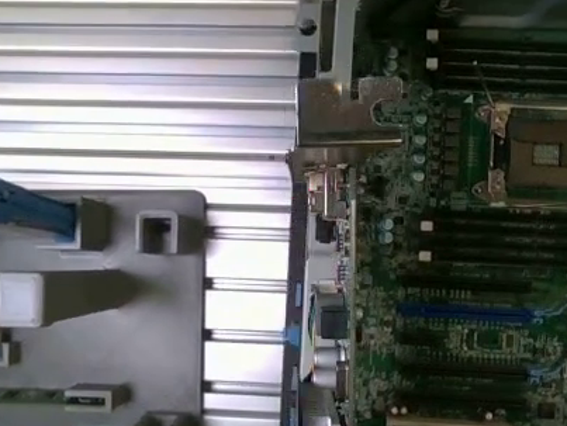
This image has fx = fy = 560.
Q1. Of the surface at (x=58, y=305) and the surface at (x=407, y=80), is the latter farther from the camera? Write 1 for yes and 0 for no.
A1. 1

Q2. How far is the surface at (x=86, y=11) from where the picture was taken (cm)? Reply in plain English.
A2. Maybe 45 cm.

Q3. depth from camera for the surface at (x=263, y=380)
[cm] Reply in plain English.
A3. The surface at (x=263, y=380) sits about 41 cm away.

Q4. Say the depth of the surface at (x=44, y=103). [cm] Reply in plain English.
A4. About 44 cm.

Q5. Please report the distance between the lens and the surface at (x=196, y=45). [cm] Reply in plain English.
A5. It's roughly 44 cm from the lens.

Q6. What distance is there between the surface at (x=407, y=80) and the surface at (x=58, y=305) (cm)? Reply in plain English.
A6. ~28 cm

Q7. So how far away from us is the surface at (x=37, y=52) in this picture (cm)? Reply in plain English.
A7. The camera is 45 cm from the surface at (x=37, y=52).

